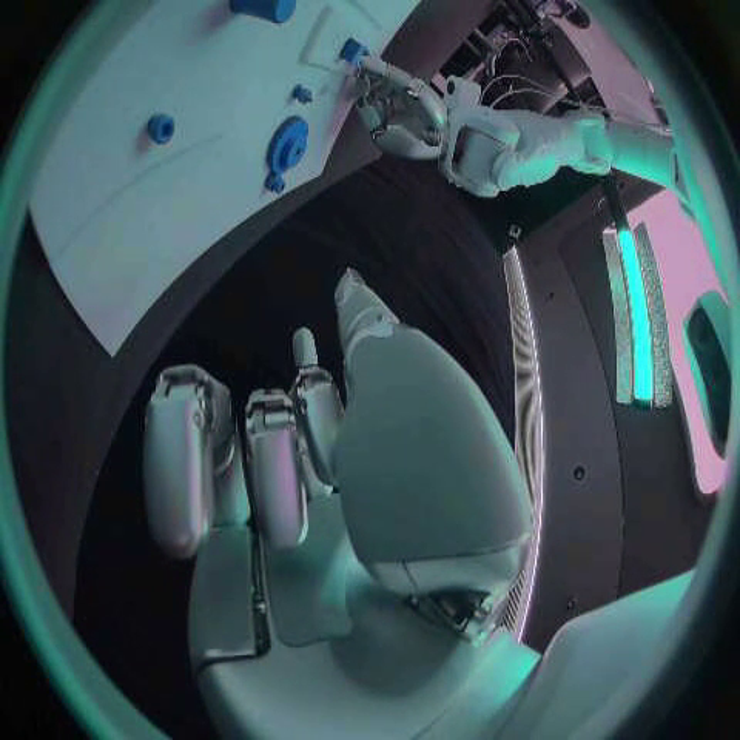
### Between the round blue gear located at (x=289, y=145) and the spot at (x=190, y=292), which is at greater depth? Reply in plain English.
The spot at (x=190, y=292) is more distant.

### Between the spot at (x=250, y=184) and the spot at (x=205, y=176), which is at greater depth? Reply in plain English.
The spot at (x=250, y=184) is more distant.

### Between the spot at (x=267, y=170) and the spot at (x=324, y=148), which is at greater depth? Reply in plain English.
The spot at (x=324, y=148) is more distant.

### What's the distance from my viewpoint to the spot at (x=296, y=154)? A rough figure will do. Reply in plain English.
Maybe 7 inches.

### The spot at (x=211, y=235) — depth? A rough figure will do. Reply in plain English.
It's about 7 inches away.

